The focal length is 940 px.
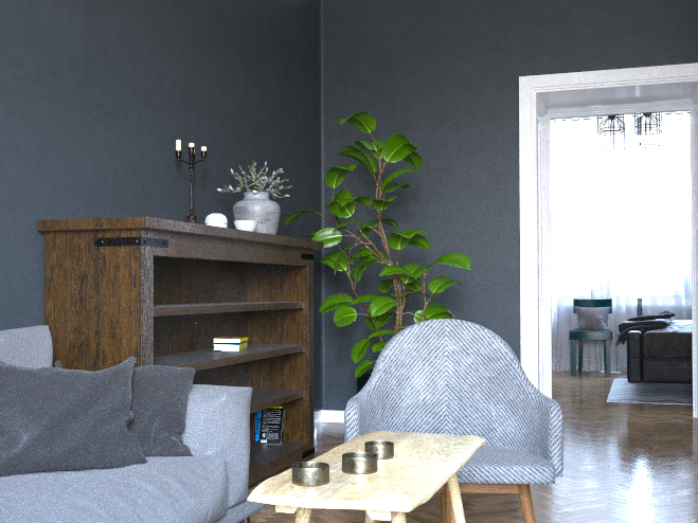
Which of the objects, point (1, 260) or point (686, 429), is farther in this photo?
point (686, 429)

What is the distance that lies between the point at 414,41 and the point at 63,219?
3.58 meters

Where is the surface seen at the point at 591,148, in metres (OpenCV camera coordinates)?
(2.65, -1.23, 10.40)

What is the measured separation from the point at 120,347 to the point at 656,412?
15.7 ft

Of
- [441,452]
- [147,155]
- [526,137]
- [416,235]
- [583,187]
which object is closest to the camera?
[441,452]

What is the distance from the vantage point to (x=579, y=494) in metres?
4.15

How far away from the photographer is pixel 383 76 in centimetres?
641

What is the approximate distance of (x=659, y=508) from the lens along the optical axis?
3.89m

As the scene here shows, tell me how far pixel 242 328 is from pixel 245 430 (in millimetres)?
2126

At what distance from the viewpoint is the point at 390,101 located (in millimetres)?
6395

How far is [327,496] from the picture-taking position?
1.67 m

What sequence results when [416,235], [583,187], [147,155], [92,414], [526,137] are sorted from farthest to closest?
[583,187] → [526,137] → [416,235] → [147,155] → [92,414]

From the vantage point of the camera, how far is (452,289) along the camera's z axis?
6.23m

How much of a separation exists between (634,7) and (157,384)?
4358 mm

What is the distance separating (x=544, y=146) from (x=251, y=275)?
112 inches

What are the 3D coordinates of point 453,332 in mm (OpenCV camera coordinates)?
(345, 236, 3107)

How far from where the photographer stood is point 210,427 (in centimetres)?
291

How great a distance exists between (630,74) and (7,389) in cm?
459

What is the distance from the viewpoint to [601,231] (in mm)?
10385

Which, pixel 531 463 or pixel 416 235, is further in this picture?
pixel 416 235

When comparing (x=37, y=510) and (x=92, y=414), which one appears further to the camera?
(x=92, y=414)

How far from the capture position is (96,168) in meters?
3.82

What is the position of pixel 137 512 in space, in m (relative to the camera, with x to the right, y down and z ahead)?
(-0.53, 0.63, 2.31)
